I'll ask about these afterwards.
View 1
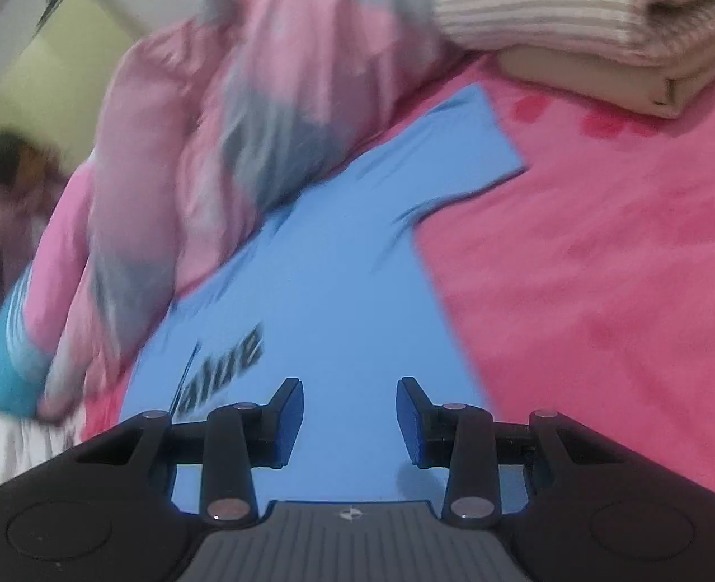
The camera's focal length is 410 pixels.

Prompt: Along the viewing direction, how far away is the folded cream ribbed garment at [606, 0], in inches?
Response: 6.7 inches

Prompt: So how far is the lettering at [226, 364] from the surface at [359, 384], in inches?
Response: 7.4 inches

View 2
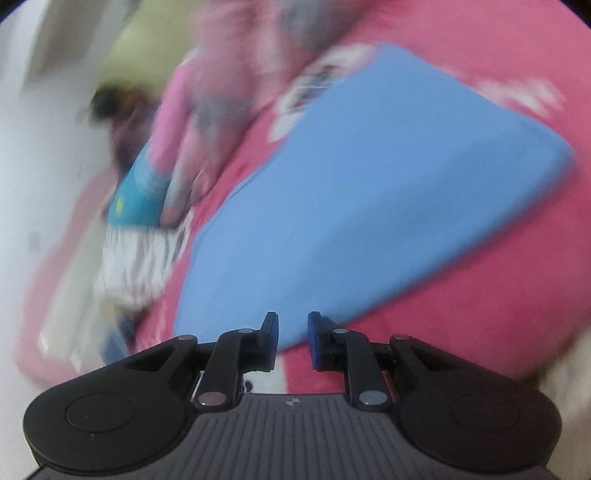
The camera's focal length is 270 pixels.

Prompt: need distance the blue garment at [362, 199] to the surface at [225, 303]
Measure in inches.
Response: 7.9 inches

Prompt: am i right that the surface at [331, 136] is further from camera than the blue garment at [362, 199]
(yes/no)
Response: Yes

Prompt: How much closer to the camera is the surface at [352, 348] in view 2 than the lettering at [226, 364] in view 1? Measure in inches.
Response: 12.2 inches

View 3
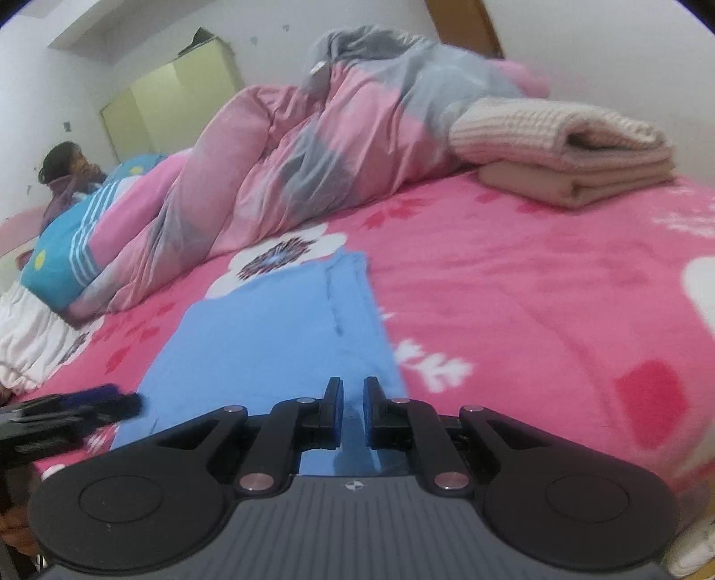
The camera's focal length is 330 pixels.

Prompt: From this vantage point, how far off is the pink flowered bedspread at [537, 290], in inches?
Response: 8.2 inches

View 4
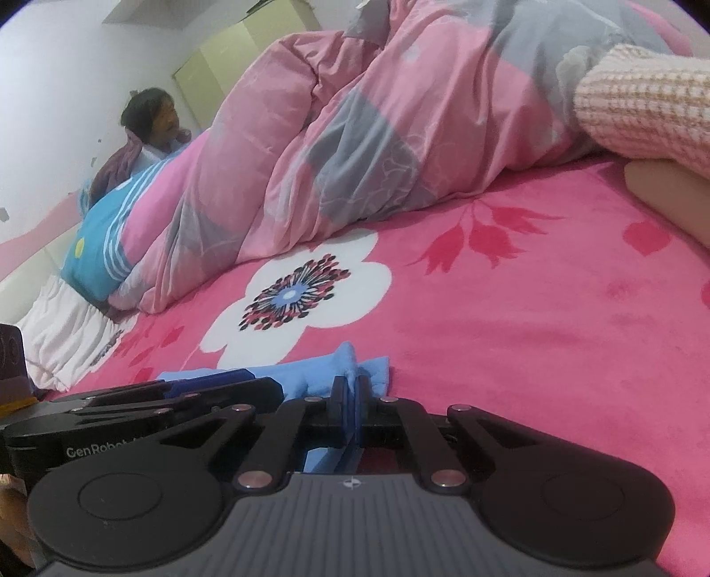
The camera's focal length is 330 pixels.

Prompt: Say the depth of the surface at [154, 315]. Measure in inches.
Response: 22.8 inches

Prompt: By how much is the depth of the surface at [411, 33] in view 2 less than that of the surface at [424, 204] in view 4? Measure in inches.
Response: 5.1 inches

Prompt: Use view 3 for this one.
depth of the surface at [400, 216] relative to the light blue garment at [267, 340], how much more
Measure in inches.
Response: 8.3 inches

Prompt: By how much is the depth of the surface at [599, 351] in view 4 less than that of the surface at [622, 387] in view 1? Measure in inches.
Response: 1.1 inches

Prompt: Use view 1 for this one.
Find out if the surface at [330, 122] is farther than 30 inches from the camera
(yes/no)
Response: No

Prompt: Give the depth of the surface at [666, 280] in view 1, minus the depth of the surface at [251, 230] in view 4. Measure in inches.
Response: -13.1 inches

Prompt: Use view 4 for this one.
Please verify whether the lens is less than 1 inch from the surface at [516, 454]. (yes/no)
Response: No

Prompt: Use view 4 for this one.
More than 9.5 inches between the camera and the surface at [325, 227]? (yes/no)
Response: Yes

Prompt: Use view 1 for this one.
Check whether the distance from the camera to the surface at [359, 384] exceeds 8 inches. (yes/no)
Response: Yes

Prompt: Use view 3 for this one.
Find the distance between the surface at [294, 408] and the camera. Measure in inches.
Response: 3.6 inches

